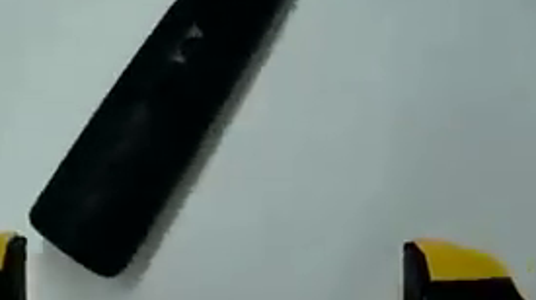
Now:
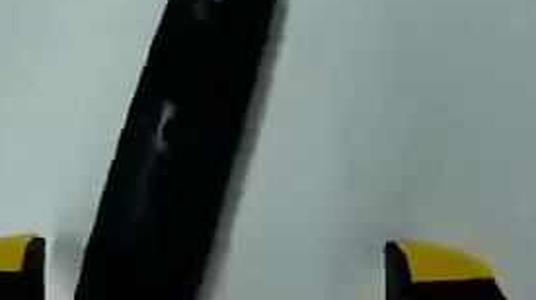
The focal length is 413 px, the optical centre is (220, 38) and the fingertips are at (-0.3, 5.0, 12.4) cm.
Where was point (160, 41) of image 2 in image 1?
[183, 1]
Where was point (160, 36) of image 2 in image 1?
out of view
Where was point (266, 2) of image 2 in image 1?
out of view
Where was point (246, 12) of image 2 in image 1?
out of view
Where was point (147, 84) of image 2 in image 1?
[158, 36]
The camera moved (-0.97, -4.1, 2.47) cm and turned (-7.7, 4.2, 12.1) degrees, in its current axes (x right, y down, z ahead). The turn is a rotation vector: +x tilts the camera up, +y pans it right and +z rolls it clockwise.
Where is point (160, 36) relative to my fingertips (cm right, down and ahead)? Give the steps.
Same point in image 1: out of view, so can't triangulate
Estimated depth: about 14.2 cm
Right of the camera = (x - centre x) * depth / focal length = (160 - 220) * 14.2 / 413 = -2.1 cm
Down from the camera = (y - centre y) * depth / focal length = (36 - 38) * 14.2 / 413 = -0.1 cm
From the fingertips = (right, down, depth) - fingertips = (-2.1, -0.1, 14.2) - (-0.3, 5.0, 12.4) = (-1.8, -5.1, 1.8) cm
Would closing now pinch that exact spot? no
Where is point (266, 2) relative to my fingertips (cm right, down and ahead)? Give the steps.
Same point in image 1: out of view, so can't triangulate
Estimated depth: about 14.6 cm
Right of the camera = (x - centre x) * depth / focal length = (266 - 220) * 14.6 / 413 = 1.6 cm
Down from the camera = (y - centre y) * depth / focal length = (2 - 38) * 14.6 / 413 = -1.3 cm
From the fingertips = (right, down, depth) - fingertips = (1.6, -1.3, 14.6) - (-0.3, 5.0, 12.4) = (1.9, -6.3, 2.2) cm
Would closing now pinch that exact spot? no
